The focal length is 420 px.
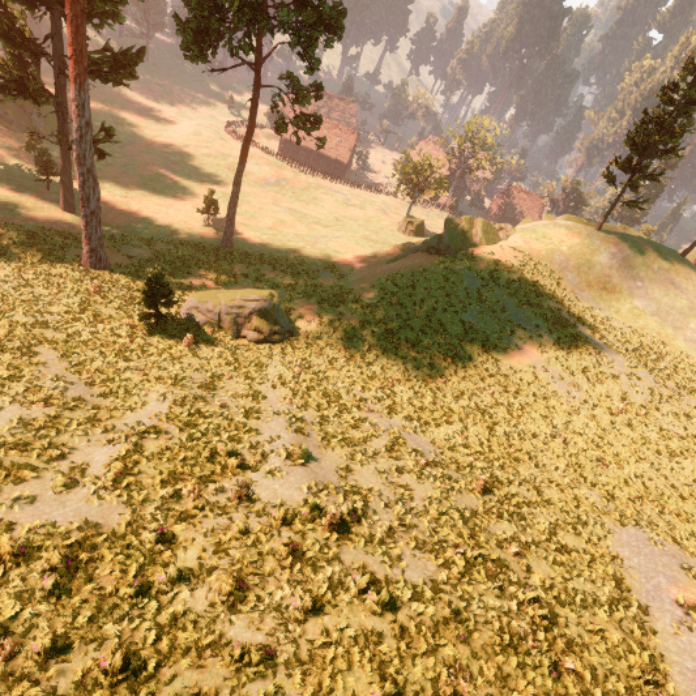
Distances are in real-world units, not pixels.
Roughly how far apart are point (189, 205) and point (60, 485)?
40563mm

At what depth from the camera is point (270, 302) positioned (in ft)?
81.9

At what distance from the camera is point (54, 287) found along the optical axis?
24.5m

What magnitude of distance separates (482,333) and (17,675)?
2583 centimetres

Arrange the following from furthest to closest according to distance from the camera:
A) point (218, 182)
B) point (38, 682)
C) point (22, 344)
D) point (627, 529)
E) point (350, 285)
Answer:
point (218, 182)
point (350, 285)
point (22, 344)
point (627, 529)
point (38, 682)

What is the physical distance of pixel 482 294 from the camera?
98.3 ft

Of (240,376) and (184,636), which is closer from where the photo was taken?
(184,636)

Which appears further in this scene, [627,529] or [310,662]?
[627,529]

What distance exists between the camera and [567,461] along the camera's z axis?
62.0 ft

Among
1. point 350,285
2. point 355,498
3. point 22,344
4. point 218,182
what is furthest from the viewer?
point 218,182

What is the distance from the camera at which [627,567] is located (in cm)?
1341

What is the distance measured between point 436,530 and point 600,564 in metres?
6.02

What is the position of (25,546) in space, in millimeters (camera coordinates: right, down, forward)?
(-6683, 4139, 9011)

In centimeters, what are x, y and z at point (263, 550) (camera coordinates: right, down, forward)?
(-197, 478, 990)

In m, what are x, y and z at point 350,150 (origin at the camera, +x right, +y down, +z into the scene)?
(0.72, -35.43, 75.83)

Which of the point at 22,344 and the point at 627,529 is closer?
the point at 627,529

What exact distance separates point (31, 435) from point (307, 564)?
9.22m

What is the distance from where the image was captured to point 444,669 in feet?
26.2

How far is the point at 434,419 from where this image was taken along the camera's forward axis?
805 inches

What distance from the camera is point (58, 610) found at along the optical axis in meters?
8.04

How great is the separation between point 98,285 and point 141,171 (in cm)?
2921

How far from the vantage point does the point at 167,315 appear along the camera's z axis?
2431cm

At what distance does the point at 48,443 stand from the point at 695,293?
4661 centimetres
